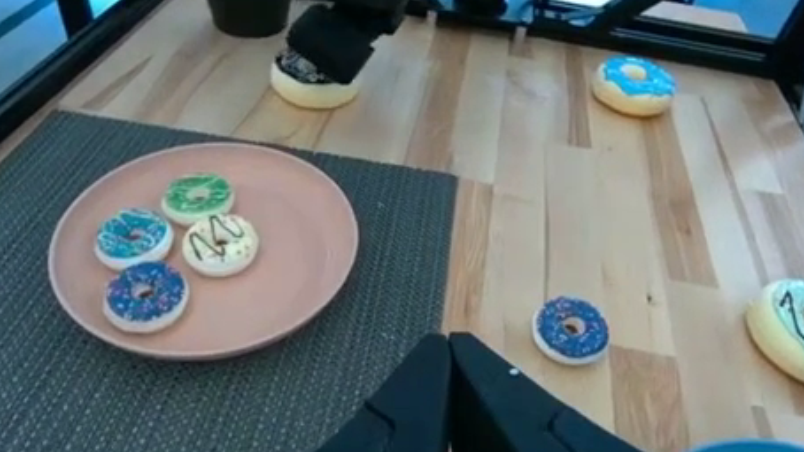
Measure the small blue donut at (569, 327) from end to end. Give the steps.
True span ≈ 4.7 cm
Edge pixels: (545, 304), (598, 357)
Span in the image = √((598 − 545)² + (357 − 304)²) = 75 px
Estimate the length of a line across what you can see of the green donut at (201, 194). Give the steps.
True span ≈ 4.6 cm
Edge pixels: (165, 194), (231, 194)
Span in the image = 231 − 165 = 66 px
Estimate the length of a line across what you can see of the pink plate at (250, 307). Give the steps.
True span ≈ 19.1 cm
Edge pixels: (50, 251), (355, 251)
Span in the image = 355 − 50 = 305 px
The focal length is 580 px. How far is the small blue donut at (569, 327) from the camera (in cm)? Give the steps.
Depth = focal length × true span ÷ span in the image = 580 × 4.7 ÷ 75 = 36.3 cm
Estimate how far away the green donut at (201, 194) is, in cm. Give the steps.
Depth = focal length × true span ÷ span in the image = 580 × 4.6 ÷ 66 = 40.4 cm
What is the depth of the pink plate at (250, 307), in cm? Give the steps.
Depth = focal length × true span ÷ span in the image = 580 × 19.1 ÷ 305 = 36.3 cm
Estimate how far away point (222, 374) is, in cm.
33.8
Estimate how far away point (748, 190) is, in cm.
52.3
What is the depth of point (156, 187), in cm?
42.2
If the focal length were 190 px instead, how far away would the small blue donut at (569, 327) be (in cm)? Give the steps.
Depth = focal length × true span ÷ span in the image = 190 × 4.7 ÷ 75 = 11.9 cm
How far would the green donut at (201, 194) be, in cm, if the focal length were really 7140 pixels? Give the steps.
Depth = focal length × true span ÷ span in the image = 7140 × 4.6 ÷ 66 = 497.6 cm
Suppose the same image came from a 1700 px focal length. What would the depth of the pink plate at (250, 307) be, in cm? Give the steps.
Depth = focal length × true span ÷ span in the image = 1700 × 19.1 ÷ 305 = 106.5 cm
